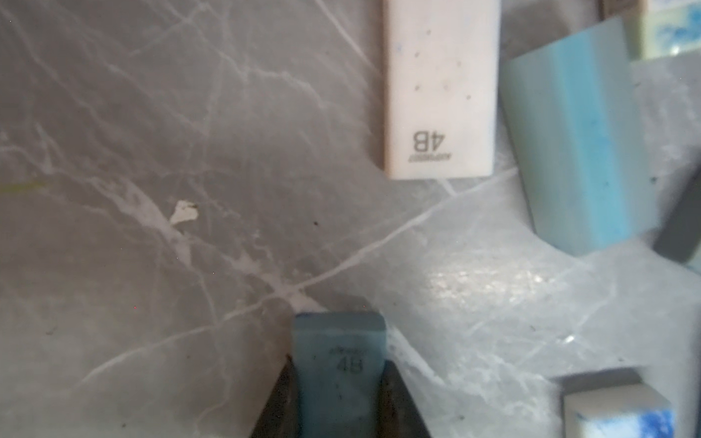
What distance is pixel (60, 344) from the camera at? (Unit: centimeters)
approximately 9.6 cm
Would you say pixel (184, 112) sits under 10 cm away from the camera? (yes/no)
yes
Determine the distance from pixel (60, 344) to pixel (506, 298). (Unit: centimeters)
approximately 12.6 cm
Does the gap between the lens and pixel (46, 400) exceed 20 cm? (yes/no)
no
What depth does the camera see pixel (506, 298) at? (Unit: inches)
approximately 3.8 in
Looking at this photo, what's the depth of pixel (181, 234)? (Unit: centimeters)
approximately 8.9 cm
